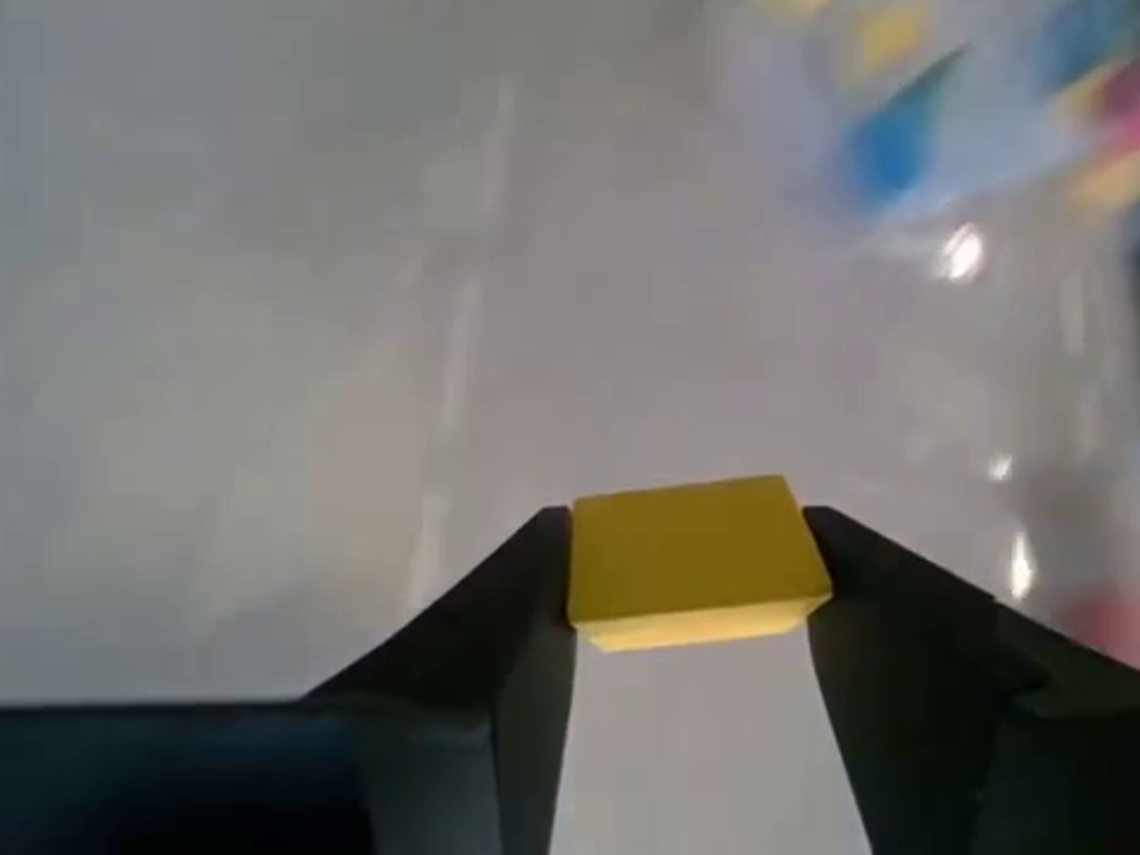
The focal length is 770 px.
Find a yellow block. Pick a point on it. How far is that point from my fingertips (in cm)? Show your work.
Where the fingertips would meet: at (681, 560), depth ≈ 10.9 cm
Yellow block: at (694, 564), depth ≈ 9.4 cm
Forward = object depth - fingertip depth = 9.4 - 10.9 = -1.5 cm
Right of the fingertips ≈ 0.0 cm
Down from the fingertips ≈ -0.2 cm
Straight-line distance = √(forward² + right² + down²) = √((-1.5)² + 0.0² + (-0.2)²) = 1.5 cm
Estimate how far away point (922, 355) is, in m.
0.321
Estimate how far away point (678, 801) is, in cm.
21.0
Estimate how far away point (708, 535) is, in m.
0.098
